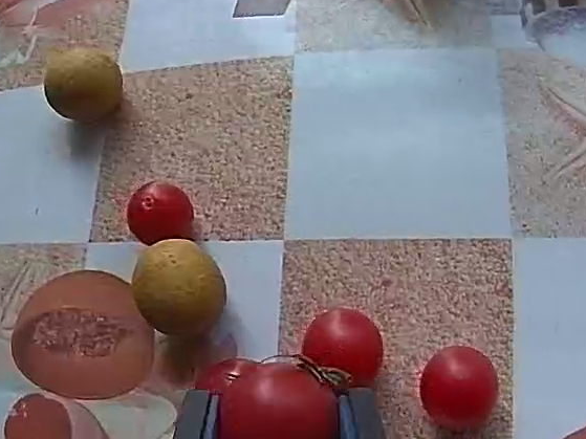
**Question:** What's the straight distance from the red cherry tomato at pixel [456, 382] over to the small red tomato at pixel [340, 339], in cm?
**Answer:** 3.1 cm

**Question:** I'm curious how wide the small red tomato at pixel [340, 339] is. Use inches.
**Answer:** 0.8 in

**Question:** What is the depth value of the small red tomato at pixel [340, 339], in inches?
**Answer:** 6.3 in

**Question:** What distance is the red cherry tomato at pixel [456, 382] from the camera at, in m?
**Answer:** 0.149 m

